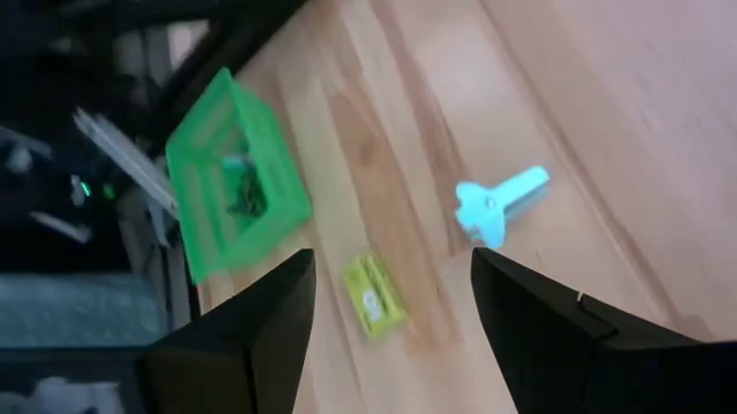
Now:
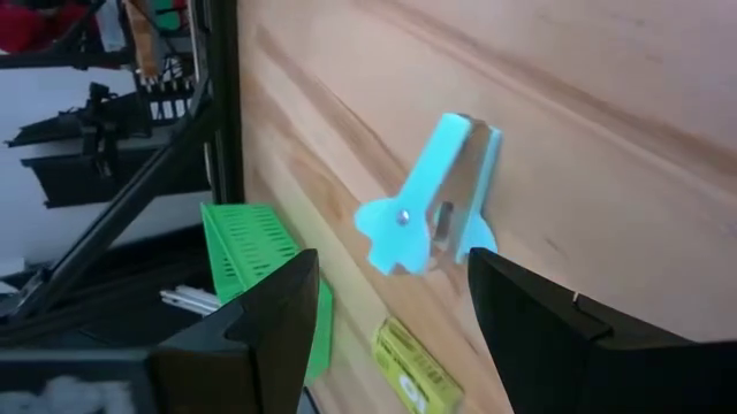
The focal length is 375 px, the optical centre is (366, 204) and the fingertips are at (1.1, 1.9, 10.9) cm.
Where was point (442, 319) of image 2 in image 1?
[424, 267]
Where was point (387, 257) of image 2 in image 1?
[474, 218]
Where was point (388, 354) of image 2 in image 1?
[365, 273]
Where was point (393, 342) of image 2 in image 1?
[374, 266]
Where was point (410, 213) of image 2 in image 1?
[495, 205]
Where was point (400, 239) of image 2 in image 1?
[486, 213]
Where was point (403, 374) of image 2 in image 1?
[371, 290]
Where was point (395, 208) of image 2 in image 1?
[485, 197]
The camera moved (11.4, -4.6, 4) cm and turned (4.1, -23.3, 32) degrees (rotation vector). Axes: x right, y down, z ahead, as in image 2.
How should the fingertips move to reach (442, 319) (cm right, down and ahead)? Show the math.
Match in image 1: (424, 267)
Lens distortion: small
Without the rotation = (424, 267) rotated by (-4.1, 23.3, -32) degrees = (635, 212)
Disparity in x = 635 − 442 = 193 px
Pixels from centre = 635 − 366 = 269 px
Depth = (focal length × move right − pixels from centre × move ahead) / disparity = (375 × 11.4 − 269 × 4) / 193 = (4275 − 1076) / 193 = 3199 / 193 = 16.6 cm
Right of the camera = (x − centre x) × depth / focal length = (442 − 366) × 16.6 / 375 = 3.4 cm
Down from the camera = (y − centre y) × depth / focal length = (319 − 204) × 16.6 / 375 = 5.1 cm
From the fingertips = (right, down, depth) − fingertips = (3.4, 5.1, 16.6) − (1.1, 1.9, 10.9) = (2.3, 3.2, 5.7) cm
If I closed now, would that point be between the fingertips? no
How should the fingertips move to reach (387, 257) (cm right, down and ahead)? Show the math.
Match in image 1: (474, 218)
Lens distortion: small
Without the rotation = (474, 218) rotated by (-4.1, 23.3, -32) degrees = (660, 128)
Disparity in x = 660 − 387 = 273 px
Pixels from centre = 660 − 366 = 294 px
Depth = (focal length × move right − pixels from centre × move ahead) / disparity = (375 × 11.4 − 294 × 4) / 273 = (4275 − 1176) / 273 = 3099 / 273 = 11.4 cm
Right of the camera = (x − centre x) × depth / focal length = (387 − 366) × 11.4 / 375 = 0.6 cm
Down from the camera = (y − centre y) × depth / focal length = (257 − 204) × 11.4 / 375 = 1.6 cm
From the fingertips = (right, down, depth) − fingertips = (0.6, 1.6, 11.4) − (1.1, 1.9, 10.9) = (-0.5, -0.3, 0.5) cm
If I closed now, would that point be between the fingertips? maybe
